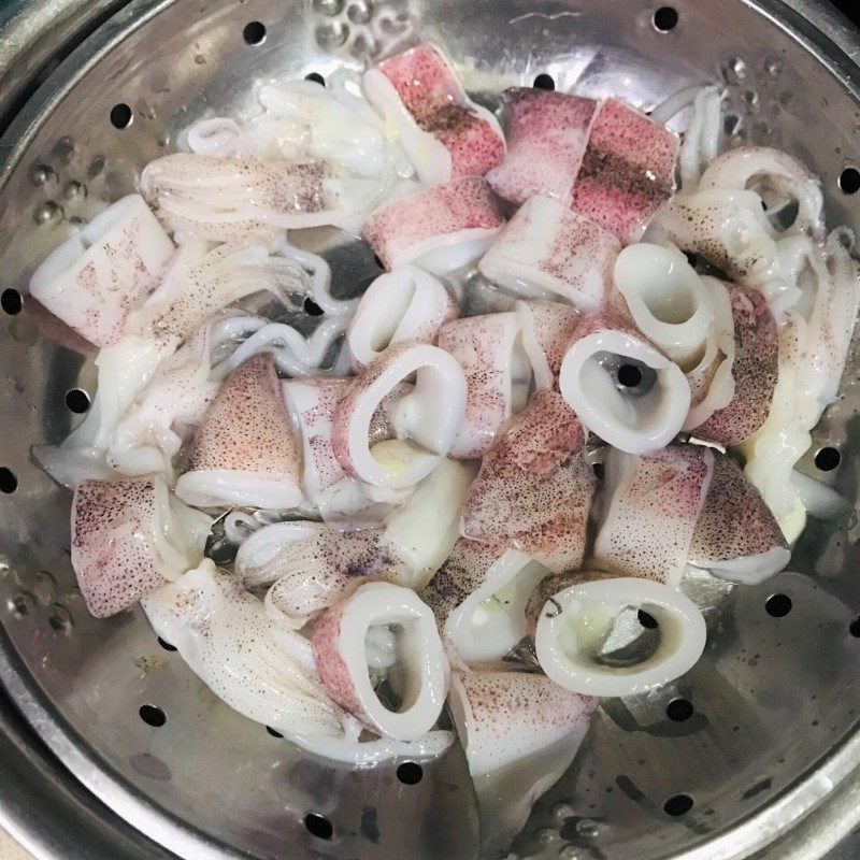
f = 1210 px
For the log: distance between the squid piece at pixel <263, 669> and the spot at <716, 383>? [centimeters] Answer: 14.1
How far are the sliced squid chunk at pixel <595, 624> and the speckled squid skin at pixel <534, 486> from each other? [centimeters] Answer: 4.2
Depth estimate for the speckled squid skin at pixel <534, 486>, please. [centimeters] Answer: 31.5
Estimate depth: the squid piece at pixel <263, 669>. [centimeters] Answer: 31.8
Find the distance between the spot at <716, 383> and the camera. [centimeters] Answer: 32.1
